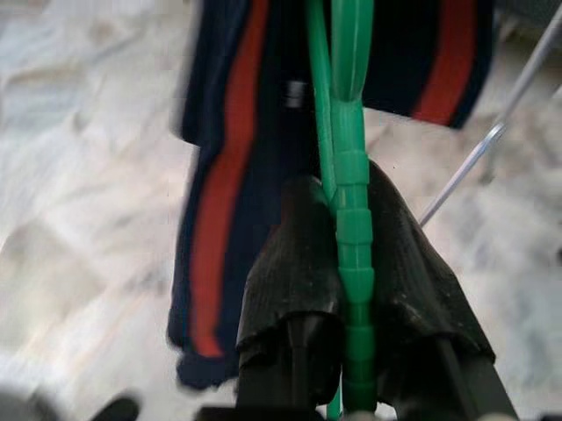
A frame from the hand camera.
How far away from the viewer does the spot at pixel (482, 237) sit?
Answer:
Maybe 975 millimeters.
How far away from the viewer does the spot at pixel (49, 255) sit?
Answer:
Maybe 894 millimeters.
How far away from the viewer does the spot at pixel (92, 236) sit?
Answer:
Maybe 929 millimeters.
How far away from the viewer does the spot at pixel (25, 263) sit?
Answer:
Maybe 879 millimeters.
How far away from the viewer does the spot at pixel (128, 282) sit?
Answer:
Maybe 860 millimeters.
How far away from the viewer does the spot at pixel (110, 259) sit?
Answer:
Maybe 894 millimeters.
